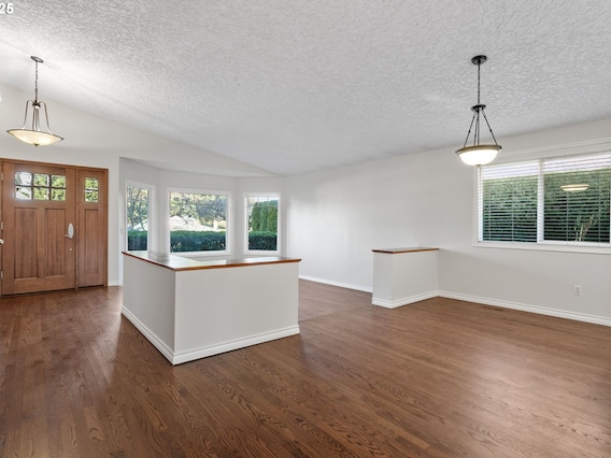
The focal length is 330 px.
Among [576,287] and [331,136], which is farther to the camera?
[331,136]

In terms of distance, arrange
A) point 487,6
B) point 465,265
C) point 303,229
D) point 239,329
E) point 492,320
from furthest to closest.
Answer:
point 303,229
point 465,265
point 492,320
point 239,329
point 487,6

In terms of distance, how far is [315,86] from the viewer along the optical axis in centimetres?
392

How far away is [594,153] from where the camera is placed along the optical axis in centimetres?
404

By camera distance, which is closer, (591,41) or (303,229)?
(591,41)

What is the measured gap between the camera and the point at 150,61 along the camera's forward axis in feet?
12.6

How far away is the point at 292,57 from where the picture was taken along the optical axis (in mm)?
3378

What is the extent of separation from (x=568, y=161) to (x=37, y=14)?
20.8 feet

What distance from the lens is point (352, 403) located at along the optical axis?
220 cm

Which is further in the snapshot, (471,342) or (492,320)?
(492,320)

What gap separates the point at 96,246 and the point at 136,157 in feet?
5.98

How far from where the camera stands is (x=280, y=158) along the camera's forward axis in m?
6.88

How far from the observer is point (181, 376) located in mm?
2588

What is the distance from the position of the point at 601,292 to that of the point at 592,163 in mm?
1615

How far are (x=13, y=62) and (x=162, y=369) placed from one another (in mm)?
4676

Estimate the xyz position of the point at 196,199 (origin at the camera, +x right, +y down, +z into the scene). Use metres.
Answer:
(-2.67, -0.72, 8.00)

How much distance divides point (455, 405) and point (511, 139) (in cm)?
405

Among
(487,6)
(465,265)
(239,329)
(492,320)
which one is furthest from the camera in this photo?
(465,265)

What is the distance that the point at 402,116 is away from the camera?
4436 mm

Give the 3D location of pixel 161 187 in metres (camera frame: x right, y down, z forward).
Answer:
(-3.25, -0.94, 7.42)

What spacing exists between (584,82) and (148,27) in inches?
172

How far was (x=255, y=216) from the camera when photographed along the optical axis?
8506mm

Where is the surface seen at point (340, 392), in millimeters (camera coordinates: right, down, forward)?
(253, 1181, 2343)
